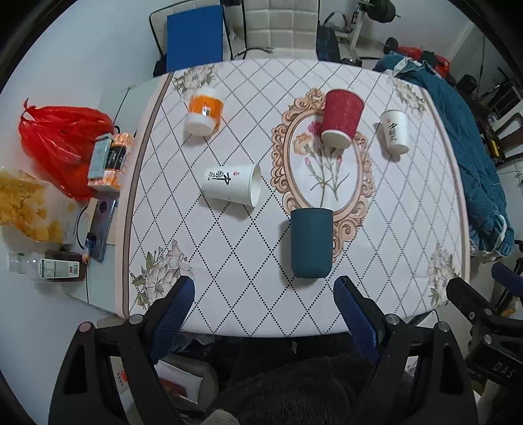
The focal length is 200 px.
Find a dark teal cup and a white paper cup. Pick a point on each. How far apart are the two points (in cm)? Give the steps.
Dark teal cup: pixel (311, 225), depth ~ 29.0 cm
White paper cup: pixel (235, 183), depth ~ 30.2 cm
Offset across the image ~ 13.0 cm
Depth offset = 30.2 - 29.0 = 1.2 cm
Total distance = sqrt(offset across the image**2 + depth offset**2) = sqrt(13.0**2 + 1.2**2) = 13.1 cm
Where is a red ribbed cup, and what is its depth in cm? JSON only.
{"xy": [344, 107], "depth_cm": 31.0}
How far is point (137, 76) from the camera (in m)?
0.631
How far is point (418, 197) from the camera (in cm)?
34.9
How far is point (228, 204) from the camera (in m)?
0.362
